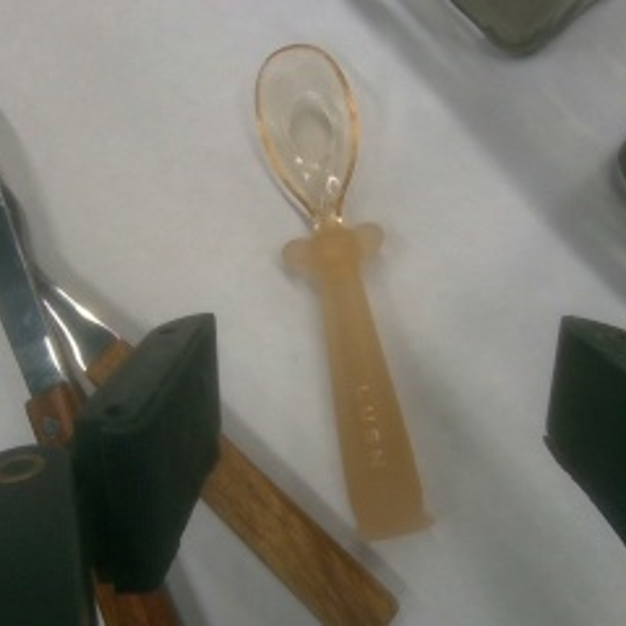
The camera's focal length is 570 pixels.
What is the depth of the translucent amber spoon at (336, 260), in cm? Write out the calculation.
Physical size ≈ 14.2 cm
Edge pixels: (292, 45), (393, 536)
Size in the image = √((393 - 292)² + (536 - 45)²) = 501 px
Depth = focal length · physical size / size in the image = 570 · 14.2 / 501 = 16.2 cm
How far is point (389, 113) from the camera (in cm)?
16.6
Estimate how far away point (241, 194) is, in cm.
16.5
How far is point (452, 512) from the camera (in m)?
0.15
